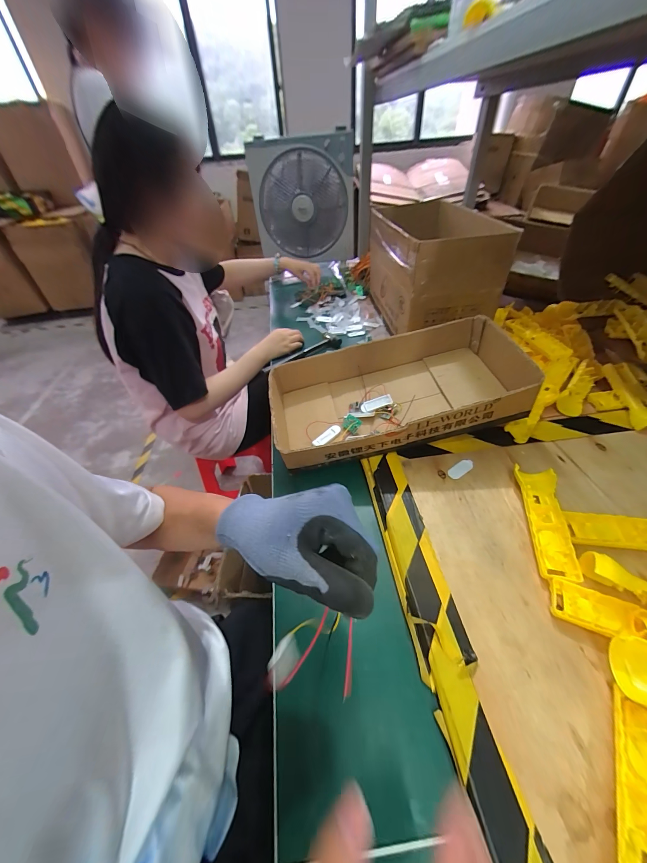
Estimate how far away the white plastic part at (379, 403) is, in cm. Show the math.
Edge pixels: (360, 408), (392, 400)
Real size: about 6.3 cm
Size in pixels = sqrt((392 - 360)^2 + (408 - 400)^2) = 33 px
Focal length: about 300 px
Distance = focal length * real size / size in pixels = 300 * 6.3 / 33 = 57.3 cm
